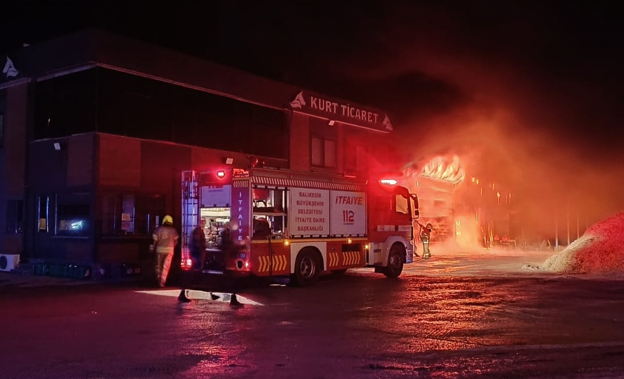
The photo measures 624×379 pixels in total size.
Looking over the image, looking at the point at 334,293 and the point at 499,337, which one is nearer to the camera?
the point at 499,337

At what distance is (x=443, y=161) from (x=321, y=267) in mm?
16228

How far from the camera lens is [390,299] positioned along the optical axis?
11820mm

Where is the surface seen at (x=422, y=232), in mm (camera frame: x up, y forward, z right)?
(-1872, 25578, 4749)

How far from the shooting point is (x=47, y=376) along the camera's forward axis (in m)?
5.96

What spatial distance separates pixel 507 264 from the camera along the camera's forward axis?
2177 centimetres

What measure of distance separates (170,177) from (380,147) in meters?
12.9

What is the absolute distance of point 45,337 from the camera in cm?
791

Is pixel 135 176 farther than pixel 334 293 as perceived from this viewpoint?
Yes

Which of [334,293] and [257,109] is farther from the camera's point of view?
[257,109]

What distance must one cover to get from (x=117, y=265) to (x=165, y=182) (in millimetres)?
3330

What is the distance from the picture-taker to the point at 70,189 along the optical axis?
56.6 ft

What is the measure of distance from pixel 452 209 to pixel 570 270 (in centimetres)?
1355

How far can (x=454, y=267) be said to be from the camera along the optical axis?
2011 cm

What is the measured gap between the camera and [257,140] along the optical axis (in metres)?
22.3

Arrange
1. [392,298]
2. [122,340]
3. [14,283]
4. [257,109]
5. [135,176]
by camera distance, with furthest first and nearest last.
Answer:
[257,109], [135,176], [14,283], [392,298], [122,340]

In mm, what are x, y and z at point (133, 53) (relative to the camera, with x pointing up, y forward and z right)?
(4032, 17578, -5301)

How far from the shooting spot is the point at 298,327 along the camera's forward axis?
28.7 ft

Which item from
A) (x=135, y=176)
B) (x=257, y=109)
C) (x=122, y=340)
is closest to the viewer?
(x=122, y=340)

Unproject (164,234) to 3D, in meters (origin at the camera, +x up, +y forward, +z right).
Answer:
(-1.01, 13.40, -3.34)

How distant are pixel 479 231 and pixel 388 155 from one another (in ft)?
29.0

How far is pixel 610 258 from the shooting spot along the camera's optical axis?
17938 mm

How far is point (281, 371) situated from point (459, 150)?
85.9 ft
